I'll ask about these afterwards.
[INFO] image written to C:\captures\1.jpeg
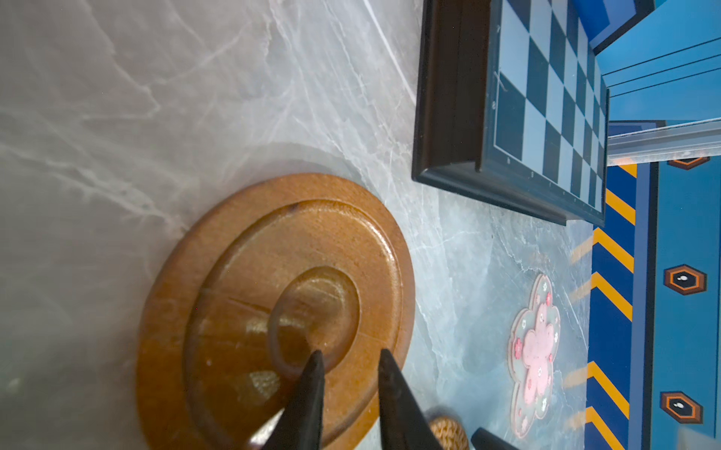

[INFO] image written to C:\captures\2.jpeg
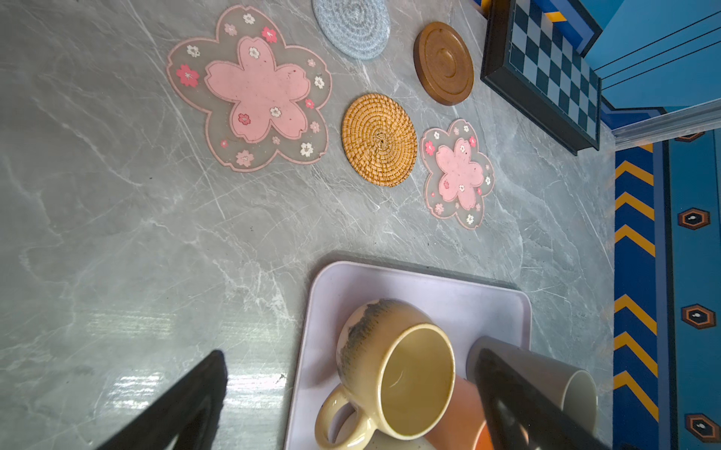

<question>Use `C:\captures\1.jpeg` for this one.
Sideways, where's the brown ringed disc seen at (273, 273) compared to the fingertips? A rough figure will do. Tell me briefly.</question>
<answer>Around 0.03 metres to the left.</answer>
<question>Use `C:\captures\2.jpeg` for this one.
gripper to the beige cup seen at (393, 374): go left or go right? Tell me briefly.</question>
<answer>Right, as far as I can tell.</answer>
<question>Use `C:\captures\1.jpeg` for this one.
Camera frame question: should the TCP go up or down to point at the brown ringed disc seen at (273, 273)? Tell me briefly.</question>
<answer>Up, as the camera sees it.</answer>
